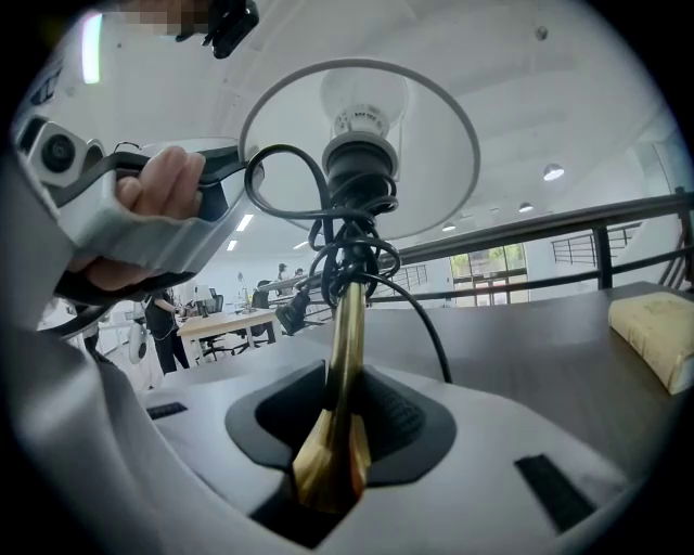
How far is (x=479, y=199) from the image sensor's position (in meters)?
4.403

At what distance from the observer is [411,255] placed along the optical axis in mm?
723

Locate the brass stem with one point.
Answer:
[345, 324]

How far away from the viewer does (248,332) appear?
6.938 ft

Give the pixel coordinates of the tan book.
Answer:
(657, 336)

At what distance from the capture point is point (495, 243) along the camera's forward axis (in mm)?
499
